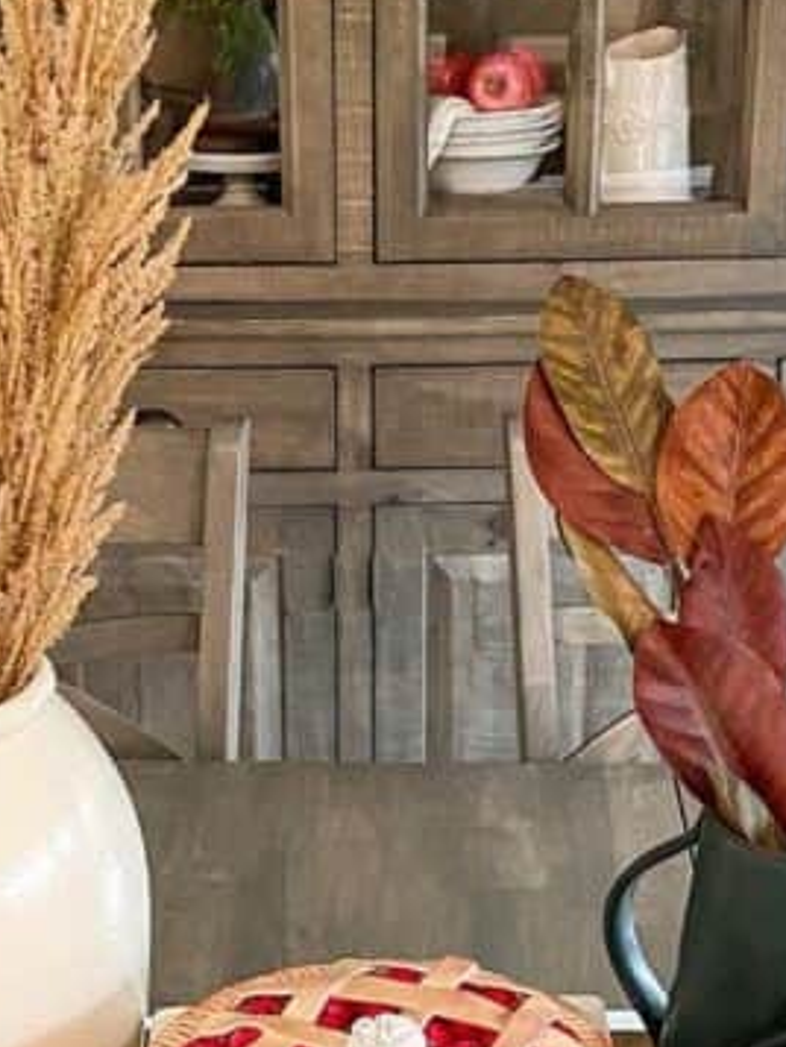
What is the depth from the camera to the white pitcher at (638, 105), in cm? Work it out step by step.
Edge pixels: (644, 29), (644, 205)
Physical span across the view ≈ 18.7 cm
Span in pixels = 205 − 29 = 176 px
Focal length ≈ 2210 px
Depth = focal length × physical span / span in pixels = 2210 × 18.7 / 176 = 234.8 cm
